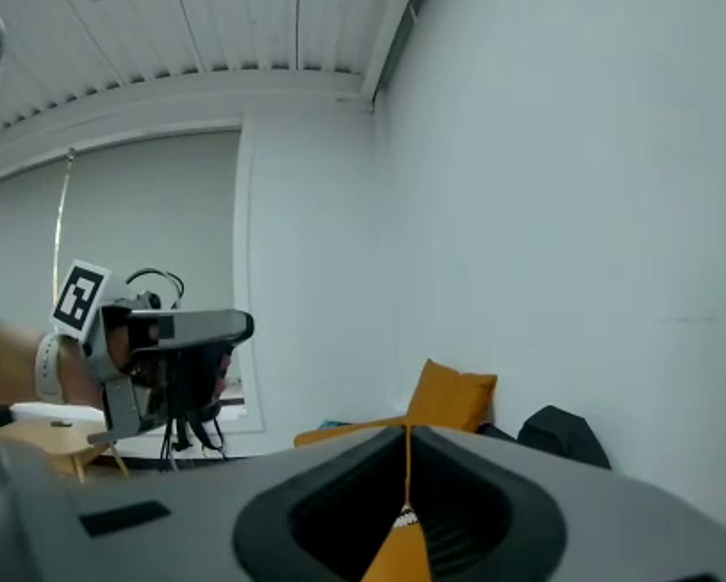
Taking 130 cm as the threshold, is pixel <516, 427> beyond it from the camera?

No.

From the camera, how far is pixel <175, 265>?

173 cm or so.

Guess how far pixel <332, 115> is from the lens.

182 cm.

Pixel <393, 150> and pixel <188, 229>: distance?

Estimated: 149 cm.

